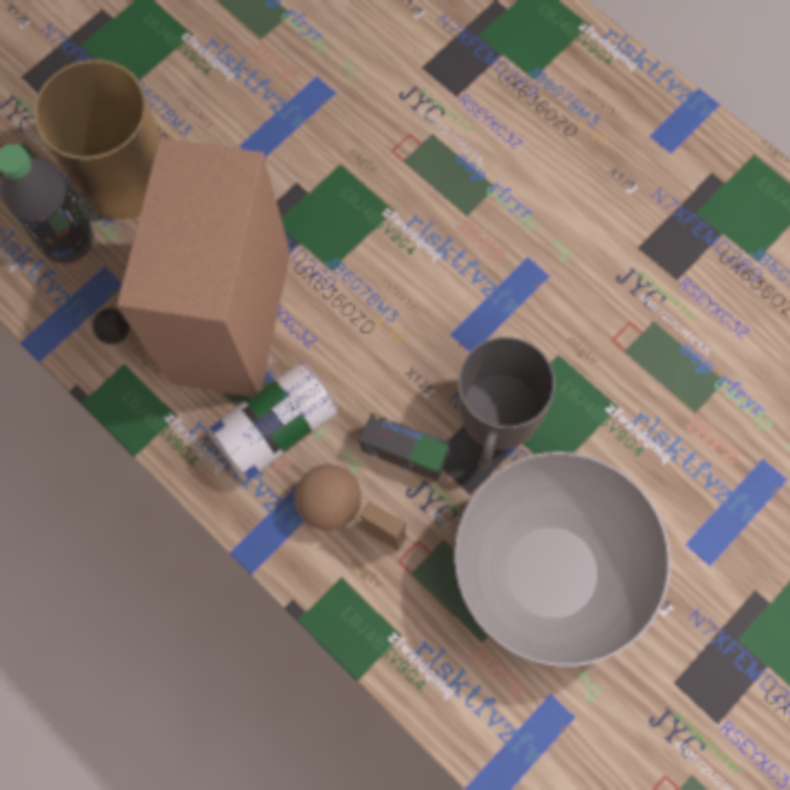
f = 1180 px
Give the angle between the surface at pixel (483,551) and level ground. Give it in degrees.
52 deg

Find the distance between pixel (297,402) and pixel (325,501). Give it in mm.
105 mm

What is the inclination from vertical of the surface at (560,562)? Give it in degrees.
90 deg

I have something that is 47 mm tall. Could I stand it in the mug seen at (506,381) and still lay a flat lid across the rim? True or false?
true

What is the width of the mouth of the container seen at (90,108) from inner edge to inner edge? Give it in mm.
107 mm

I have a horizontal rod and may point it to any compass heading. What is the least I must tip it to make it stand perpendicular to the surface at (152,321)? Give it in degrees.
1 deg

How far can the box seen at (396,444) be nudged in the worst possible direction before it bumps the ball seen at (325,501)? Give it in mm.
30 mm

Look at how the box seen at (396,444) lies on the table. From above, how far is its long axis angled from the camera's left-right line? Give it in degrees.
22 deg

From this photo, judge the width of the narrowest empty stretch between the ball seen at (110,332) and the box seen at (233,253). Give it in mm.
52 mm

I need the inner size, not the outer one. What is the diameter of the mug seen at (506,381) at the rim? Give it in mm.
89 mm

